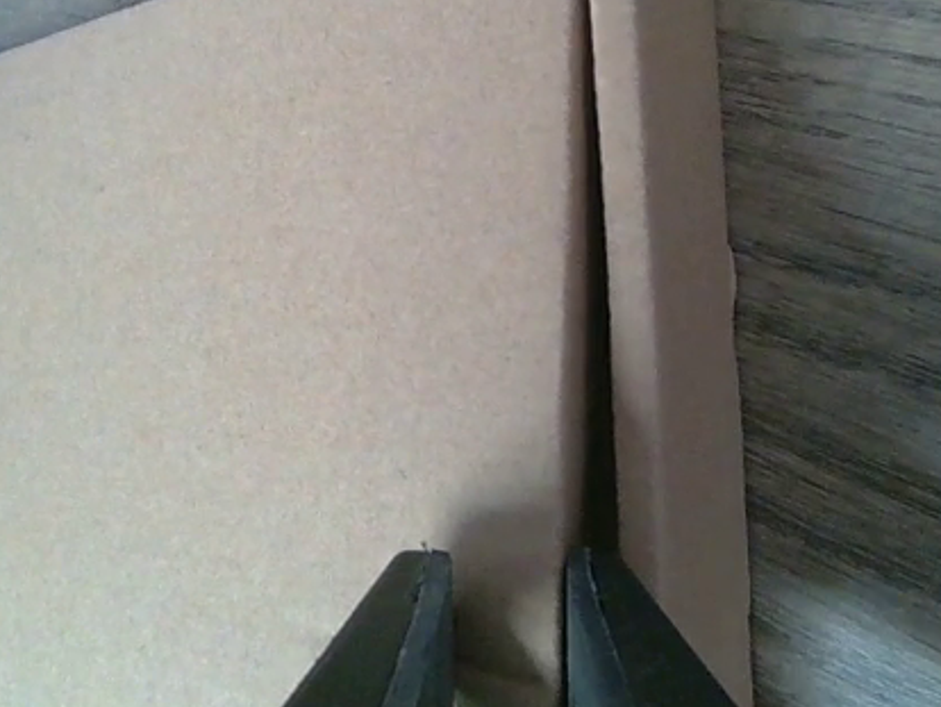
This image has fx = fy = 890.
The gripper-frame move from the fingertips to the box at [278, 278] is 0.030 m left, 0.024 m up and 0.031 m forward.
